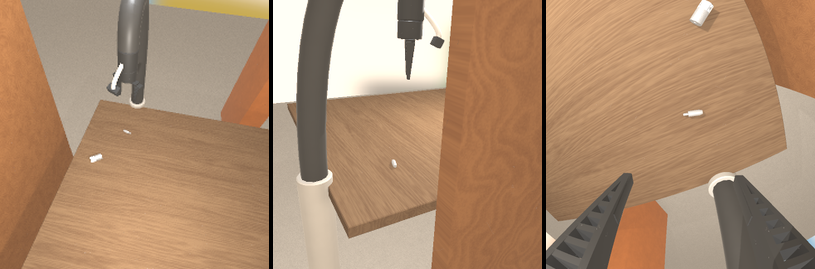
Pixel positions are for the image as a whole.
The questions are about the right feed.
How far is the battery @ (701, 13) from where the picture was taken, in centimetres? about 23.9 cm
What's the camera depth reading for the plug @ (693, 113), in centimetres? about 33.7 cm
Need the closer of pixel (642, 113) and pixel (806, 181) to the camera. pixel (642, 113)
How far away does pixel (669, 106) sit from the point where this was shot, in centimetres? about 34.4 cm
